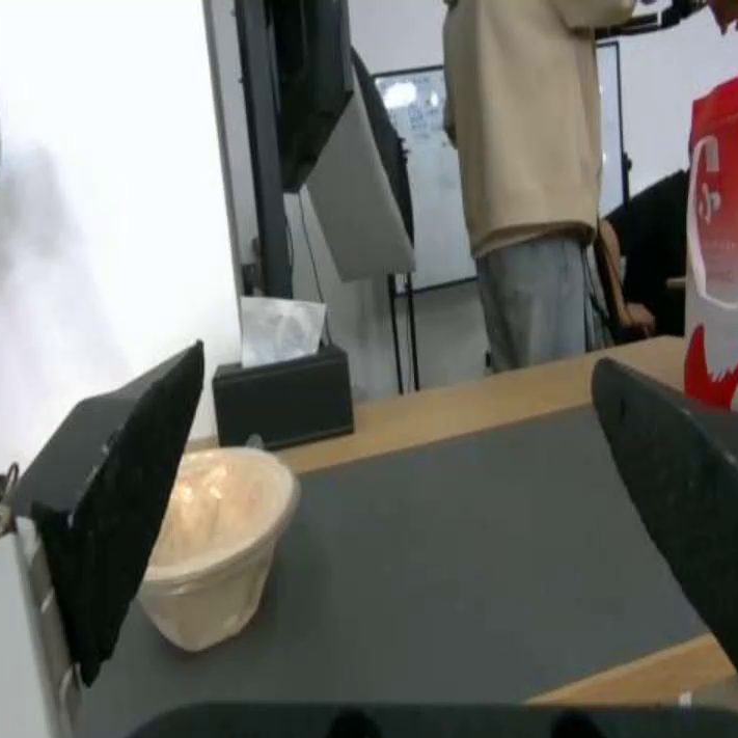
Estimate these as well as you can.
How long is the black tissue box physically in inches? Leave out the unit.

7.7

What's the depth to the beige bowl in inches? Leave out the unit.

18.3

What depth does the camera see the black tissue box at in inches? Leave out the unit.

29.0

